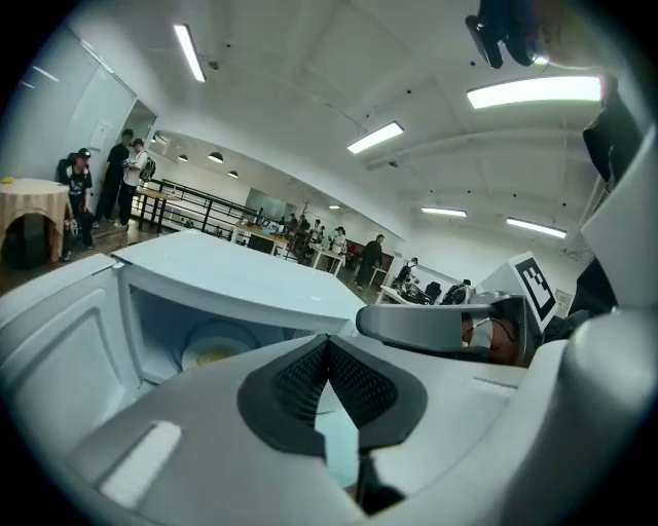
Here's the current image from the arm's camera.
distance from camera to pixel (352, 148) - 8 feet.
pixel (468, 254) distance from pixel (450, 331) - 17 feet.
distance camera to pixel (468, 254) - 12 feet.
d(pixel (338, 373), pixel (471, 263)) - 17 feet.
